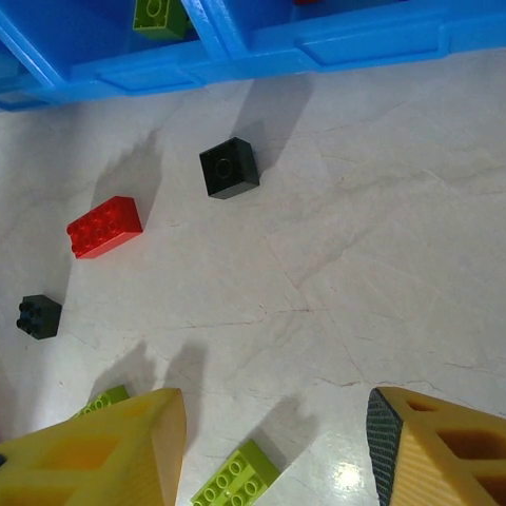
1. Tell me whether the lime brick near (238, 477) is above or below the gripper axis in the wrist view, and how far. Give it in cm. A rough figure will do.
down 19cm
2. How far must the end effector move forward until its tips are level with the lime brick near (238, 477) (cm)? A rough figure will do.
~12cm
3. For alignment with the lime brick near (238, 477), would you move the gripper left or right?
left
